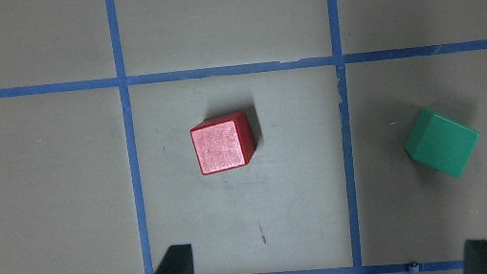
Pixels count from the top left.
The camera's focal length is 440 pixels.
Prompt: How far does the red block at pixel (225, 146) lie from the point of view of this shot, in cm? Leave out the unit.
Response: 44.2

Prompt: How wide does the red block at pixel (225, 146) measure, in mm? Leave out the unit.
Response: 60

